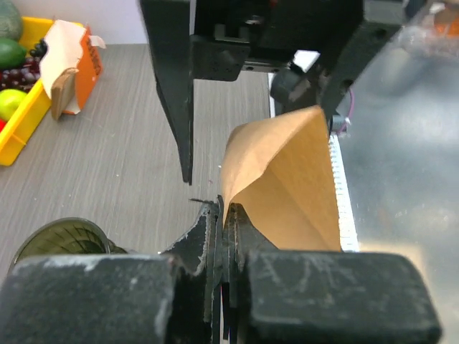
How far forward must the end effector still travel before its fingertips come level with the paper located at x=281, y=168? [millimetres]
8
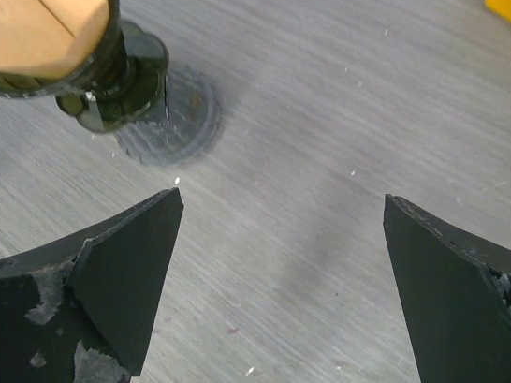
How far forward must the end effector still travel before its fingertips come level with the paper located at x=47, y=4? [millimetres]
101
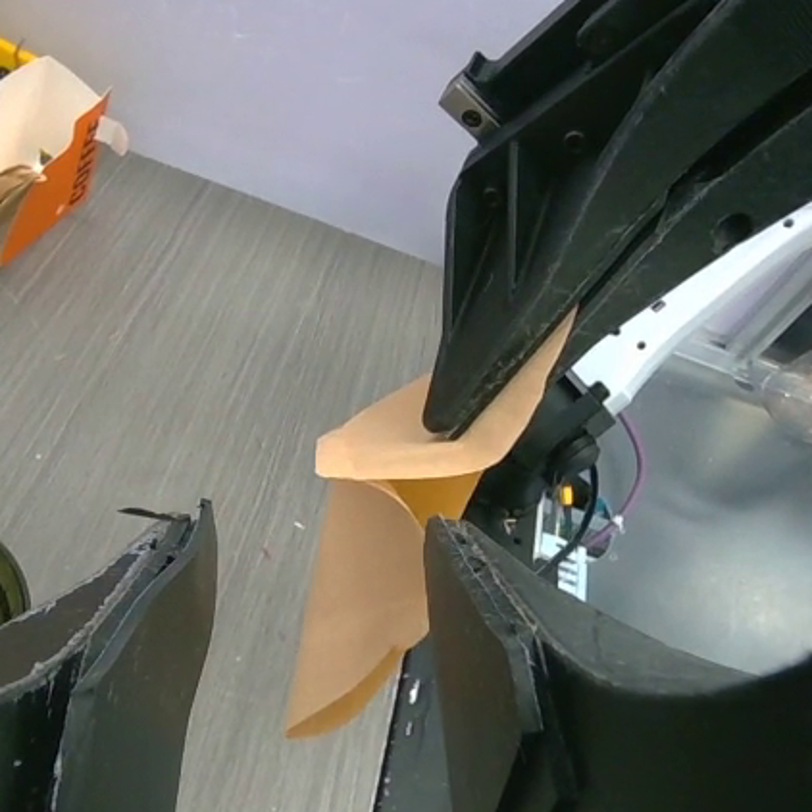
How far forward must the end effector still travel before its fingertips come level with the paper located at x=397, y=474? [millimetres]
13
